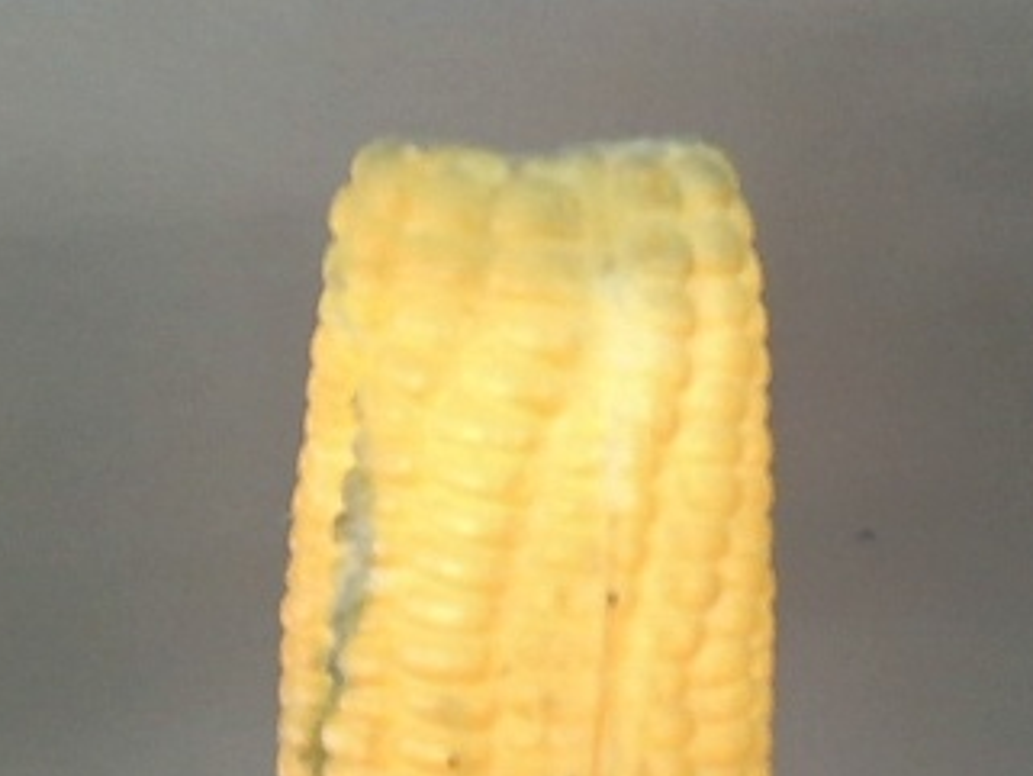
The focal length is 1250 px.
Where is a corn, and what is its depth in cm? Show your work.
Pixel: (529, 610)
Edge pixels: (281, 722), (767, 722)
Apparent size = 767 - 281 = 486 px
Real size ~ 4.6 cm
Depth = focal length * real size / apparent size = 1250 * 4.6 / 486 = 11.8 cm
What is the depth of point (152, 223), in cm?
25.1
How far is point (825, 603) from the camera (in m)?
0.288
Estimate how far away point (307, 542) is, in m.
0.110
